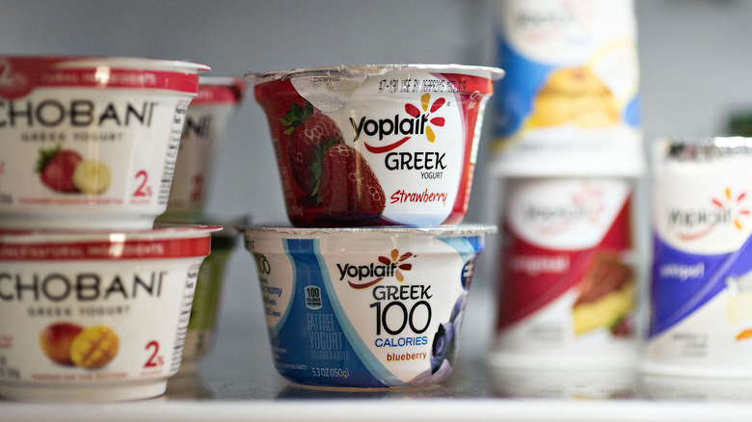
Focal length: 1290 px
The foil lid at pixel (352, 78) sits 47.3 cm from the camera.
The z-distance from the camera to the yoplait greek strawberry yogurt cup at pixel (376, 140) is 48.0 cm.
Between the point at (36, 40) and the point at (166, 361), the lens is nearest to the point at (166, 361).
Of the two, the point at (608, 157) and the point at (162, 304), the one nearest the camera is the point at (162, 304).
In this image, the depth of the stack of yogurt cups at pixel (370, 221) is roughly 48.6 cm.
